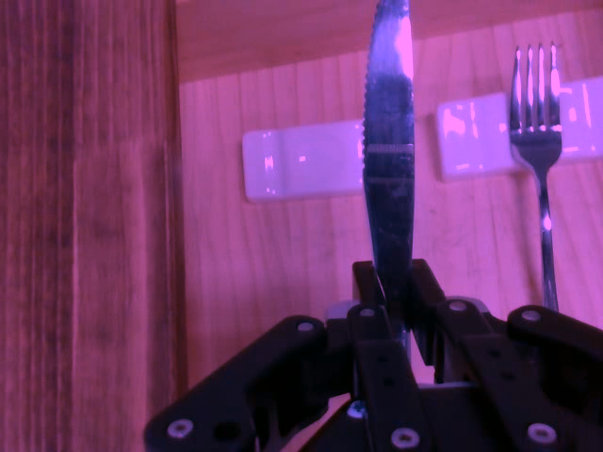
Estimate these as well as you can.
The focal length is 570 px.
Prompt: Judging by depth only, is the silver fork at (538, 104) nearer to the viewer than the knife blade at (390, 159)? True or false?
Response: False.

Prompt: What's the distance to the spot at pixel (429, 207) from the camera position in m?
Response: Roughly 0.340 metres.

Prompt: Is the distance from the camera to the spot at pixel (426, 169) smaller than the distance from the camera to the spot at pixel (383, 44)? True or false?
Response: False.

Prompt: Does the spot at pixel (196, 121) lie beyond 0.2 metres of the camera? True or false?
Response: True.

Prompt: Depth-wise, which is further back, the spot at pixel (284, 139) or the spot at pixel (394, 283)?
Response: The spot at pixel (284, 139).

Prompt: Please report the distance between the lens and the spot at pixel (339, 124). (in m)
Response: Roughly 0.343 metres.

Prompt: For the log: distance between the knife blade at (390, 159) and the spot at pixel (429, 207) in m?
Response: Roughly 0.177 metres.

